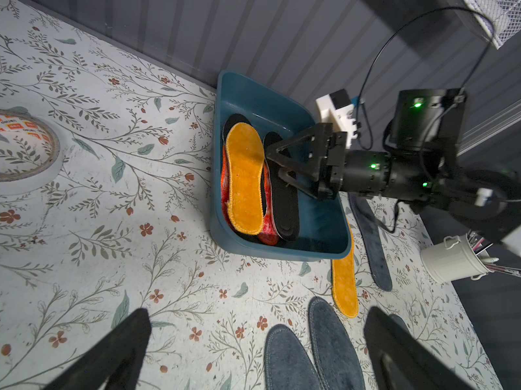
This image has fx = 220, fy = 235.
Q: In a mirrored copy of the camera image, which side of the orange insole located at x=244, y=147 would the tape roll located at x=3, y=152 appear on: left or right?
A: right
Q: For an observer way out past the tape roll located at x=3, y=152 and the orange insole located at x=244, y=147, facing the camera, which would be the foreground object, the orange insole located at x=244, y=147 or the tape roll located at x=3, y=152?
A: the orange insole
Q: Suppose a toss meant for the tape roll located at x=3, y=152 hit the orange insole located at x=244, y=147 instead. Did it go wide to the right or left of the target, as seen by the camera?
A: right
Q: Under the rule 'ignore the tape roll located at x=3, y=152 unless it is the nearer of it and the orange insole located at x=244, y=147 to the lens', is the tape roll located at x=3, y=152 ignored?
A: no
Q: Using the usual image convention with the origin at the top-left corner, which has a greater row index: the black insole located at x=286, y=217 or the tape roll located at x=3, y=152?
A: the black insole
